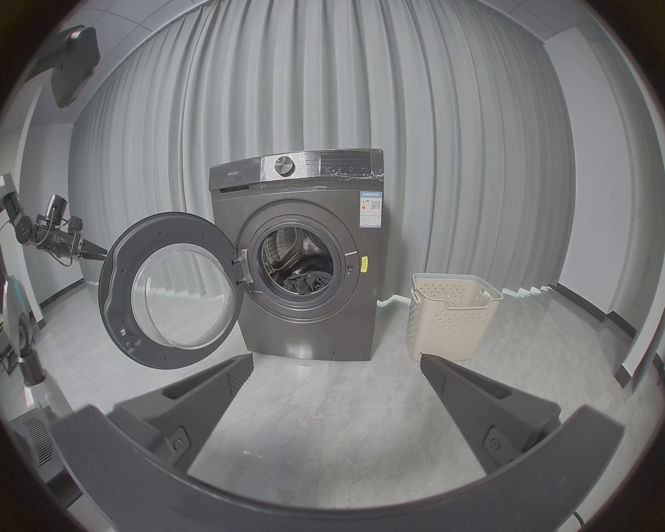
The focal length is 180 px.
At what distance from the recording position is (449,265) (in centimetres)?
111.8

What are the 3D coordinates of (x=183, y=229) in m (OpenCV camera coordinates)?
(-0.418, -0.103, 0.414)

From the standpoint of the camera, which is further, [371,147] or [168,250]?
[371,147]

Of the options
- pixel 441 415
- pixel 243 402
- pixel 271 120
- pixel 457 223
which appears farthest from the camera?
pixel 457 223

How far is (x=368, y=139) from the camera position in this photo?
0.91 metres

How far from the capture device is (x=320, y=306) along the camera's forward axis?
658mm

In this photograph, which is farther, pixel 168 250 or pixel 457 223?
pixel 457 223

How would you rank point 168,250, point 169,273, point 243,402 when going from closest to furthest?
point 168,250
point 243,402
point 169,273

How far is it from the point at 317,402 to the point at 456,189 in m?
1.34

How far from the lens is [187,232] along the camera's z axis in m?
0.42

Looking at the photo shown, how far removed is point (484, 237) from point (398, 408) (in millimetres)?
1216

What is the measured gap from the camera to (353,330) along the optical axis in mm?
680

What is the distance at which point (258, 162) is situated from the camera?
496 mm

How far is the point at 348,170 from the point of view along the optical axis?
0.48 m

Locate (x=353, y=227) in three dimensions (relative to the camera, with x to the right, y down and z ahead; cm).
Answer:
(6.6, -11.7, 54.5)

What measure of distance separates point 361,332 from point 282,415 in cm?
43.2

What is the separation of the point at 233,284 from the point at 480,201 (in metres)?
1.45

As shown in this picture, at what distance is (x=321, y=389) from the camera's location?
2.065ft

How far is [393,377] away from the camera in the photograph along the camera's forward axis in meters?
0.66

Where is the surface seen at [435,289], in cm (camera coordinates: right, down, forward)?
(51.8, 12.2, 82.4)

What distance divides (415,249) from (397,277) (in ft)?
0.73

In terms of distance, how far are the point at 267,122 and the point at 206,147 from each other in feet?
1.44

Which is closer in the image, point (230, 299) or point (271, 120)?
point (230, 299)
